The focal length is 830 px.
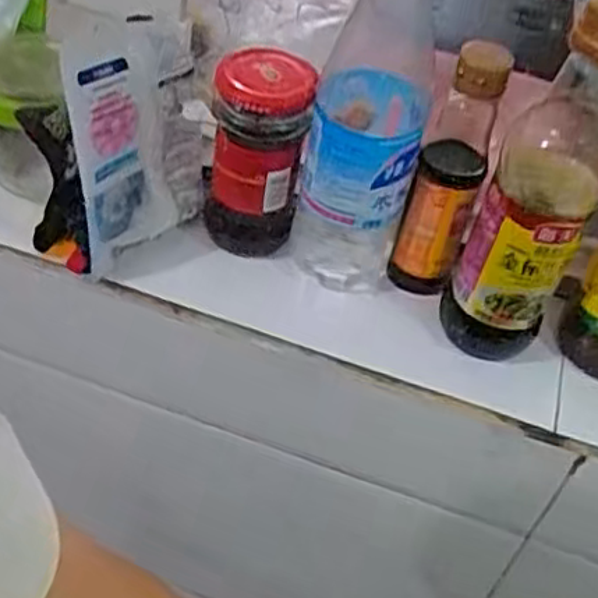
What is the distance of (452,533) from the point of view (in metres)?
0.64

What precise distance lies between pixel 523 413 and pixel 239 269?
0.21m

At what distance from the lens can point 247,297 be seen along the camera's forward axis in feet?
1.83

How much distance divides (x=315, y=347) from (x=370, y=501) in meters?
0.16

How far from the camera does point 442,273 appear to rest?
575 mm

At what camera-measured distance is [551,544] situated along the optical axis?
0.61 m

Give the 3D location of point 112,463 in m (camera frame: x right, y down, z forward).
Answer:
(-0.161, 0.141, 0.712)

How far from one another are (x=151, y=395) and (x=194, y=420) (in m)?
0.04

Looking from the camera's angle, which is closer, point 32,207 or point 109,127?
point 109,127

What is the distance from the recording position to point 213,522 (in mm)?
723

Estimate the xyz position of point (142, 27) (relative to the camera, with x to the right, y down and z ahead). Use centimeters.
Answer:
(-9.7, -16.9, 50.6)

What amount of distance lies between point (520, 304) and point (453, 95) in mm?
132

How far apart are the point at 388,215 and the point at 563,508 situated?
9.11 inches

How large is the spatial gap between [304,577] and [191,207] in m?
0.35

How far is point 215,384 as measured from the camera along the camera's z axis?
0.60 meters

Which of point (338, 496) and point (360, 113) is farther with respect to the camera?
point (338, 496)

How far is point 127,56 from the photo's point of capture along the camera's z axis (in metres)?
0.50

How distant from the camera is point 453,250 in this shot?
56.0 centimetres

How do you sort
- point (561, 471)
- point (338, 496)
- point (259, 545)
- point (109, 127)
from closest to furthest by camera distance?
point (109, 127), point (561, 471), point (338, 496), point (259, 545)

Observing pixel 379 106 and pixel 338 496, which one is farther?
pixel 338 496

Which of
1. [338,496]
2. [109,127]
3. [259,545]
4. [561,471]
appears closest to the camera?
[109,127]

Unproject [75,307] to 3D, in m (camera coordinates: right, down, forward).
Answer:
(-0.160, 0.006, 0.588)

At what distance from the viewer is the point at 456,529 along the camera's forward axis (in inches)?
24.87
